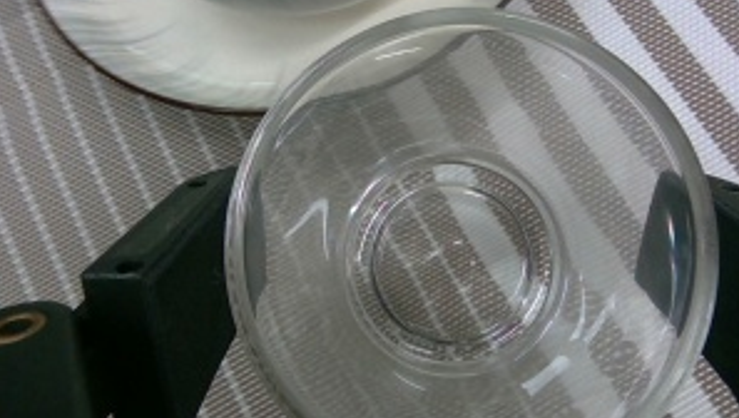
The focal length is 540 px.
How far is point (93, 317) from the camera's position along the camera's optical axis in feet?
0.232

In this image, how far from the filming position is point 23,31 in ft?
0.697

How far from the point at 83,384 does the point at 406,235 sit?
0.359ft

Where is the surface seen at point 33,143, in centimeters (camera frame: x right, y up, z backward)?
(-12.2, 2.4, -20.4)

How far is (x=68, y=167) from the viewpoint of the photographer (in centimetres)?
20.0

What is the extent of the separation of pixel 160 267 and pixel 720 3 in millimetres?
185

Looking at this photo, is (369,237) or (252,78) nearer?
(369,237)

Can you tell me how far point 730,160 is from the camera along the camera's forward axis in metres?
0.158

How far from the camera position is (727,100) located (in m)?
0.160

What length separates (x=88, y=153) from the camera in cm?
19.9

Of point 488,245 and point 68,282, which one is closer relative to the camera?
point 488,245

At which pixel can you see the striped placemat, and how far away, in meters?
(687, 21), 0.166 meters

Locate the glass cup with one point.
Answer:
(464, 257)

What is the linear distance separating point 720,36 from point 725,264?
0.399ft

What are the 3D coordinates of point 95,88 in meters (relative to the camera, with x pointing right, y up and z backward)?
(-0.100, 0.044, -0.203)

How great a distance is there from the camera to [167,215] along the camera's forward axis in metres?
0.083

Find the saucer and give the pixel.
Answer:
(128, 33)

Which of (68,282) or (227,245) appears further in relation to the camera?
(68,282)

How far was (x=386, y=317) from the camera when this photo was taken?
0.503 ft
